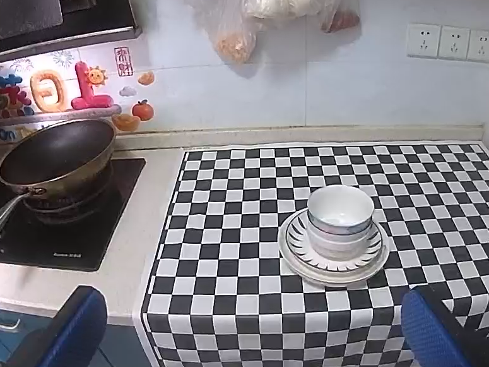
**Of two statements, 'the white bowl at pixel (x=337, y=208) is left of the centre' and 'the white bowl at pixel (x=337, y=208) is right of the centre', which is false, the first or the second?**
The first

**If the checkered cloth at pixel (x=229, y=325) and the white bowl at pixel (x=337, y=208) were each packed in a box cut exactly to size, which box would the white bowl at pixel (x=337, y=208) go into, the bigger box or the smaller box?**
The smaller box

